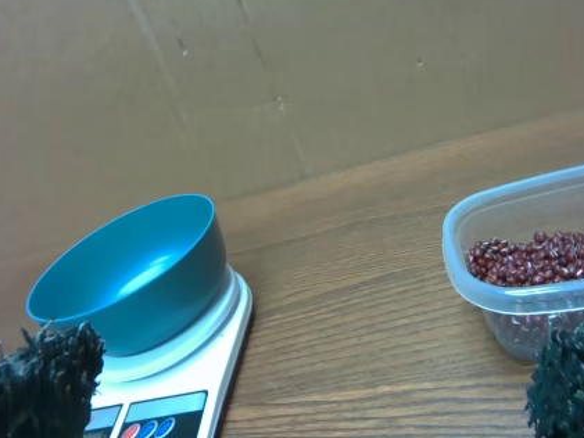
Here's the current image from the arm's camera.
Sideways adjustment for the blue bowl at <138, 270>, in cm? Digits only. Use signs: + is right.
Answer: -19.1
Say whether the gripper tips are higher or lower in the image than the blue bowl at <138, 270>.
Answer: lower
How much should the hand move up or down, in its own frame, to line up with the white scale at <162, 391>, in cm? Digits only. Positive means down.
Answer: 20.9
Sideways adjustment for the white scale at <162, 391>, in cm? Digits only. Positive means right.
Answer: -12.2
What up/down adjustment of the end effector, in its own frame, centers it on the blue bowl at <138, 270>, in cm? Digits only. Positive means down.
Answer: 19.6
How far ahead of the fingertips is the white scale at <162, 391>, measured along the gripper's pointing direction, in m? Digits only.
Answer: 0.170
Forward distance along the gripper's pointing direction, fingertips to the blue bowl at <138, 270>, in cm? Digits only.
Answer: 30.6
